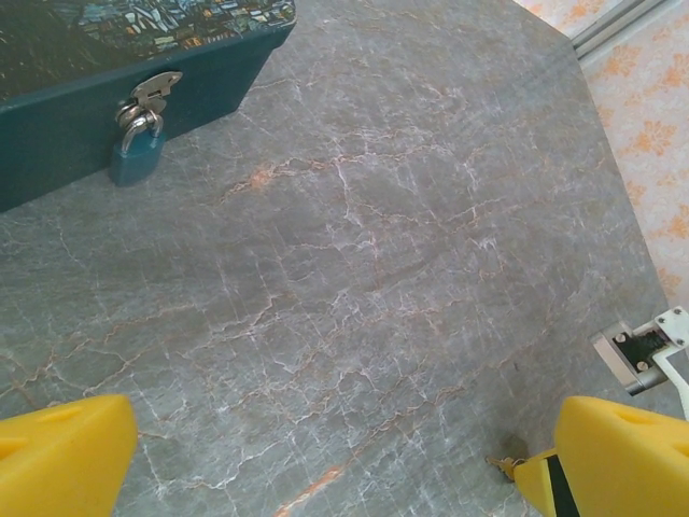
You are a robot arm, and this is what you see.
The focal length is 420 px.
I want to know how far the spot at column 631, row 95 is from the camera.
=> about 0.664 m
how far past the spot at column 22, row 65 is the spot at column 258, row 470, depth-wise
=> about 0.073 m
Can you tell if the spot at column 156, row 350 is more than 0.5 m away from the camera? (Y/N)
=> N
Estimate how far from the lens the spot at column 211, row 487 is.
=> about 0.185 m
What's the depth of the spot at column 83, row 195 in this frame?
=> about 0.194 m
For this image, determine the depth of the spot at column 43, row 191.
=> about 0.181 m
